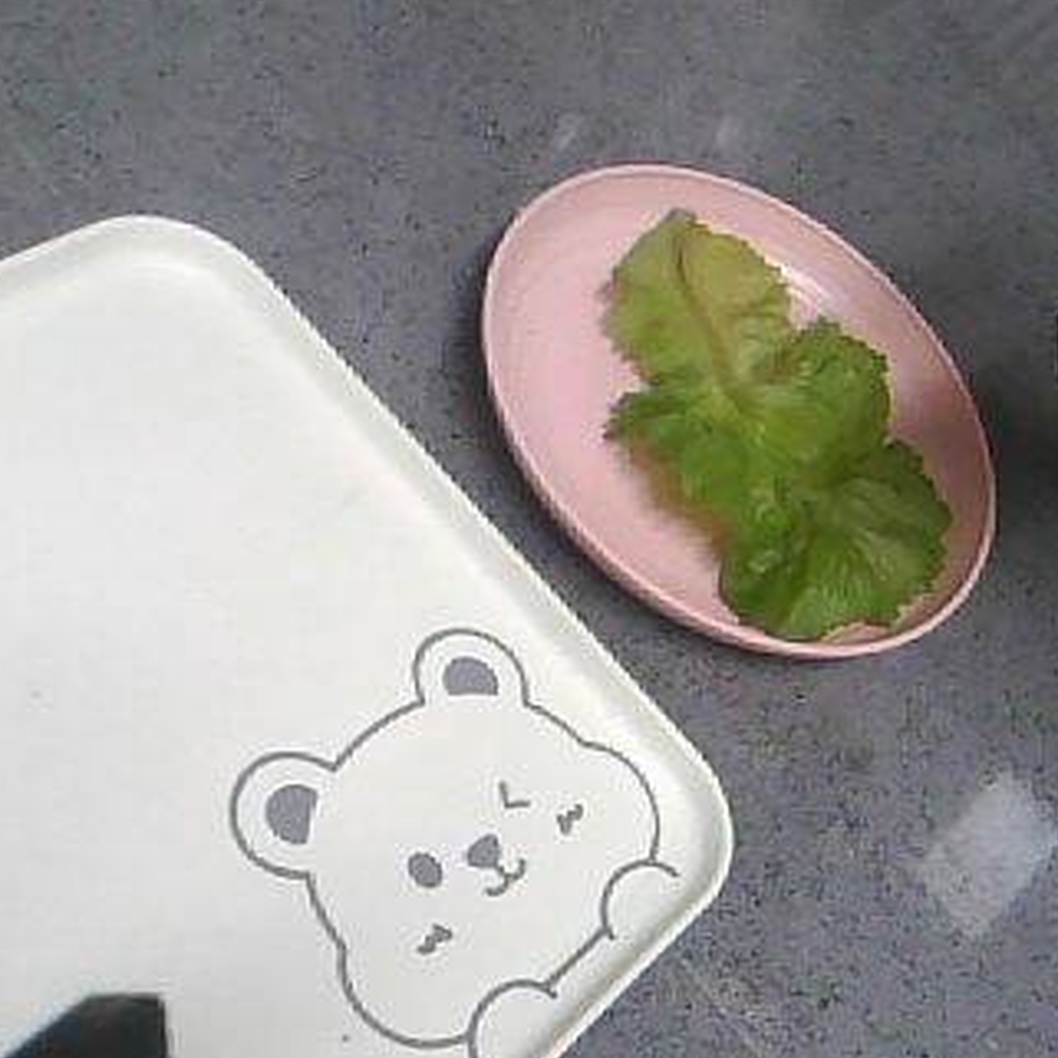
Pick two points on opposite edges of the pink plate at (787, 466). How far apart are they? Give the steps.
Real span ≈ 19.7 cm
Edge pixels: (528, 206), (940, 619)
Span in the image = √((940 - 528)² + (619 - 206)²) = 583 px
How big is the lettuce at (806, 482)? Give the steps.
Real span ≈ 16.2 cm
Edge pixels: (640, 241), (898, 616)
Span in the image = √((898 - 640)² + (616 - 241)²) = 455 px
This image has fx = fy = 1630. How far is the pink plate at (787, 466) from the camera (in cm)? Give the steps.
Distance from the camera = focal length × real span / span in the image = 1630 × 19.7 / 583 = 55.1 cm
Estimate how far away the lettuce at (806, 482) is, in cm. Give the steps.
Distance from the camera = focal length × real span / span in the image = 1630 × 16.2 / 455 = 58.0 cm
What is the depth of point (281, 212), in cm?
52.8
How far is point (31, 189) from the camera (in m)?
0.488
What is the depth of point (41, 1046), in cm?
10.6
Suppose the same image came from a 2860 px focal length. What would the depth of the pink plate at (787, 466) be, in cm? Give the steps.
Distance from the camera = focal length × real span / span in the image = 2860 × 19.7 / 583 = 96.6 cm
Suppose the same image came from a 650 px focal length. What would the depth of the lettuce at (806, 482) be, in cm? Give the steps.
Distance from the camera = focal length × real span / span in the image = 650 × 16.2 / 455 = 23.1 cm
